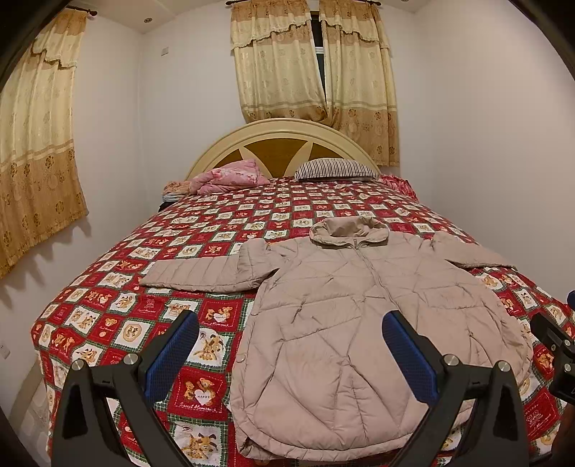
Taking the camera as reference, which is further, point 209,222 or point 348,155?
point 348,155

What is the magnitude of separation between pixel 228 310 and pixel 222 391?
0.182 metres

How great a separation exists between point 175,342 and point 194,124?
2.261 m

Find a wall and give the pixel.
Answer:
(503, 162)

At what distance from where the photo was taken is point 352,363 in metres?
0.252

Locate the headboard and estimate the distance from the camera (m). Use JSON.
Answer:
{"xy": [280, 144], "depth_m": 1.792}

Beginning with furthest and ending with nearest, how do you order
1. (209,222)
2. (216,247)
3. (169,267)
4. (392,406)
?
(209,222), (216,247), (169,267), (392,406)

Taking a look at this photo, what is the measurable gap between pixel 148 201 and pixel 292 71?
1.995 metres

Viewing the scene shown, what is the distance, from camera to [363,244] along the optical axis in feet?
1.967

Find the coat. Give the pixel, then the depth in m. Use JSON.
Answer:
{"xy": [363, 323], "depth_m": 0.311}

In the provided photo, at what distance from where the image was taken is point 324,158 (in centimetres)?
165.8

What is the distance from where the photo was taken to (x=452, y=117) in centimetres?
123.8

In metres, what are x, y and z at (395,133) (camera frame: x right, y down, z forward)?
(0.959, -1.049, 1.677)

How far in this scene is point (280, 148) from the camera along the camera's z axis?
180.9cm

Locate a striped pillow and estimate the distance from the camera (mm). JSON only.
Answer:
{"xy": [336, 169], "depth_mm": 1548}

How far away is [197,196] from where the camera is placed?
58.60 inches

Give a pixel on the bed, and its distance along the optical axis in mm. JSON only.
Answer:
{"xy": [119, 313], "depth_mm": 387}

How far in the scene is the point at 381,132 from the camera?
1689 millimetres

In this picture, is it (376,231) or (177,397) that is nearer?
(177,397)

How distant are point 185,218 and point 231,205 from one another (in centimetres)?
25.6

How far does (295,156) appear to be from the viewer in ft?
6.022

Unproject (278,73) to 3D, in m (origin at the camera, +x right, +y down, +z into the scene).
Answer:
(-0.110, -1.557, 1.524)
